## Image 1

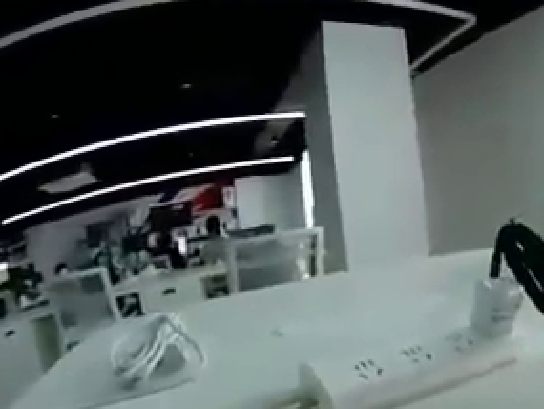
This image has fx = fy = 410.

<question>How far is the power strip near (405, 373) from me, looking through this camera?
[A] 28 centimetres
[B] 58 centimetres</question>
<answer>[A] 28 centimetres</answer>
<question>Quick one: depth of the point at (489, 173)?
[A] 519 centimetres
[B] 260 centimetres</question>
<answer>[B] 260 centimetres</answer>
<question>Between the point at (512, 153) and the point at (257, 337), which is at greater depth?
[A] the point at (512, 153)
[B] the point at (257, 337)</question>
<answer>[A] the point at (512, 153)</answer>
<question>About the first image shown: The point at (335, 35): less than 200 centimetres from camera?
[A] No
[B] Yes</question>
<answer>[A] No</answer>
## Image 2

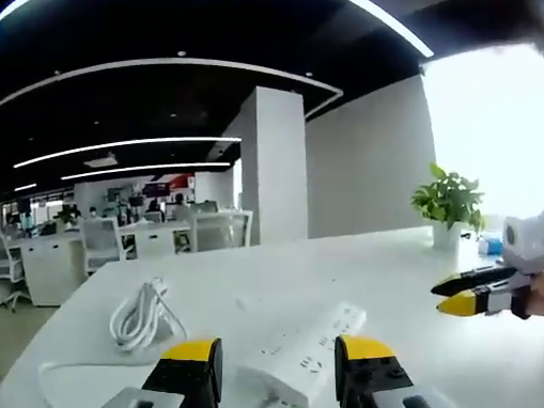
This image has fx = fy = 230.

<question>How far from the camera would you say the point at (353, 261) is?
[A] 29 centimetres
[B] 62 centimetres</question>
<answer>[B] 62 centimetres</answer>
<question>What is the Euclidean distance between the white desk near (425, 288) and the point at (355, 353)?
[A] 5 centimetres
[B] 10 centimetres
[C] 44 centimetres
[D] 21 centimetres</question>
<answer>[C] 44 centimetres</answer>
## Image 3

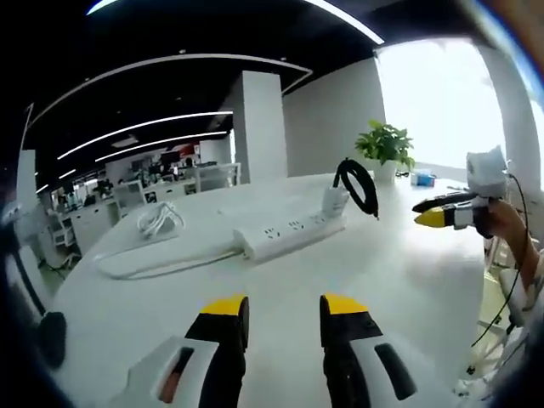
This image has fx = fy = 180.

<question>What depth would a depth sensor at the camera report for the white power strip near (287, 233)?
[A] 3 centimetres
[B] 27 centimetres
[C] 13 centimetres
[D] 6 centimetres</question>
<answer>[B] 27 centimetres</answer>
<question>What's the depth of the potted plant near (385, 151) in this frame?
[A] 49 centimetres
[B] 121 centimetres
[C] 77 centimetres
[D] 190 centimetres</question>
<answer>[C] 77 centimetres</answer>
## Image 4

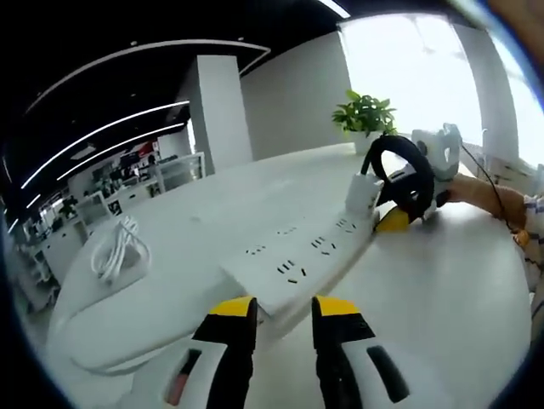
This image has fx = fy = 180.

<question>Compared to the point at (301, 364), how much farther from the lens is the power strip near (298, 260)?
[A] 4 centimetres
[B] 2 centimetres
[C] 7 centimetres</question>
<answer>[C] 7 centimetres</answer>
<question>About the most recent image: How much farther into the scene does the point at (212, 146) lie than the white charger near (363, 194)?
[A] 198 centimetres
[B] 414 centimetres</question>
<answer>[A] 198 centimetres</answer>
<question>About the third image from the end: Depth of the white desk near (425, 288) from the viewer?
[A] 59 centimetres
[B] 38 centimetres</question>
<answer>[B] 38 centimetres</answer>
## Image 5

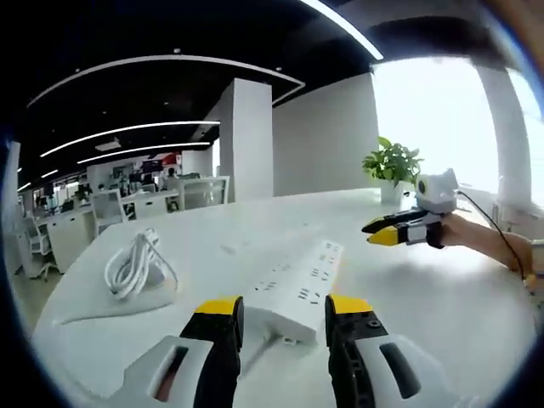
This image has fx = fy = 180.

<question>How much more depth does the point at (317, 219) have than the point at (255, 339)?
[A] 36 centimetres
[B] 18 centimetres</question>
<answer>[A] 36 centimetres</answer>
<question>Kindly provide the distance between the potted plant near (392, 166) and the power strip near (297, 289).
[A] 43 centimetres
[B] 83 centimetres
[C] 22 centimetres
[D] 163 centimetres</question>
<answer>[B] 83 centimetres</answer>
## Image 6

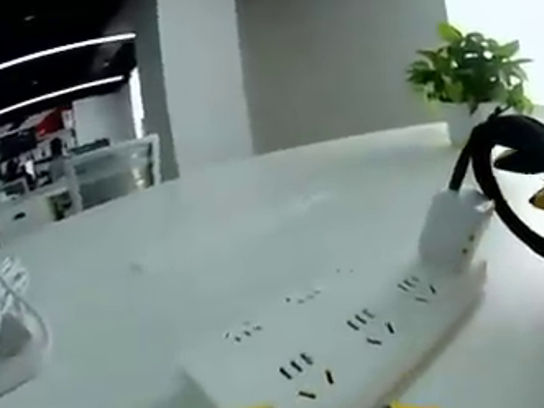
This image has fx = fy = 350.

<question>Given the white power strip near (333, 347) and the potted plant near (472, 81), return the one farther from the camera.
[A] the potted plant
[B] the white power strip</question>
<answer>[A] the potted plant</answer>
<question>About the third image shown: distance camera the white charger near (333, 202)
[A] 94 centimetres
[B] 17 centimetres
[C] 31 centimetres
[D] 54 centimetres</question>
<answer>[C] 31 centimetres</answer>
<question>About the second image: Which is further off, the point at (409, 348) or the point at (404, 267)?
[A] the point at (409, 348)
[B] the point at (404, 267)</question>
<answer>[B] the point at (404, 267)</answer>
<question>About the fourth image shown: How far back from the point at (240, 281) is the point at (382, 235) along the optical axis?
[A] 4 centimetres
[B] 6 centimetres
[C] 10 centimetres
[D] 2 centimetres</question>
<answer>[B] 6 centimetres</answer>
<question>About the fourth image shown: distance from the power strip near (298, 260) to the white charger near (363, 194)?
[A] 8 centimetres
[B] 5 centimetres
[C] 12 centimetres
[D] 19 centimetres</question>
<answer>[C] 12 centimetres</answer>
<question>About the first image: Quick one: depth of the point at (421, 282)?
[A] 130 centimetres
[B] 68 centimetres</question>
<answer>[B] 68 centimetres</answer>
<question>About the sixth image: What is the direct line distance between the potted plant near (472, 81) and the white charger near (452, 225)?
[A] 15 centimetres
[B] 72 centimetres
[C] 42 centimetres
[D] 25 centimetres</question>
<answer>[B] 72 centimetres</answer>
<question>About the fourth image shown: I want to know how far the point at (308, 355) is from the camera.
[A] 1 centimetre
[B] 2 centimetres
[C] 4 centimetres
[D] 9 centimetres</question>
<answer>[D] 9 centimetres</answer>
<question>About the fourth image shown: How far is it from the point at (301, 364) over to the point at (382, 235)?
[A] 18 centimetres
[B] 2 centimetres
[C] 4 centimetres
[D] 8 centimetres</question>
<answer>[A] 18 centimetres</answer>
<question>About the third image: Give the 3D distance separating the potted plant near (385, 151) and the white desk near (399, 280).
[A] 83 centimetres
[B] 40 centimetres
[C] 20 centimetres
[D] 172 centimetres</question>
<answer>[A] 83 centimetres</answer>
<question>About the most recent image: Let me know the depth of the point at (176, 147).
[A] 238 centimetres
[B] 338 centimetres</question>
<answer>[A] 238 centimetres</answer>
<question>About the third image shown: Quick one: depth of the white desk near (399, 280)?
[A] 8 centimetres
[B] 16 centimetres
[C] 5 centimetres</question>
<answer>[B] 16 centimetres</answer>
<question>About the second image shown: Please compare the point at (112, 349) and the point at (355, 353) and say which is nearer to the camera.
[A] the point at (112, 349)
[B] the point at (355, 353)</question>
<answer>[B] the point at (355, 353)</answer>
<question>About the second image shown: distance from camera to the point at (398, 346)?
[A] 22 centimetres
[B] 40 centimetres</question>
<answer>[A] 22 centimetres</answer>
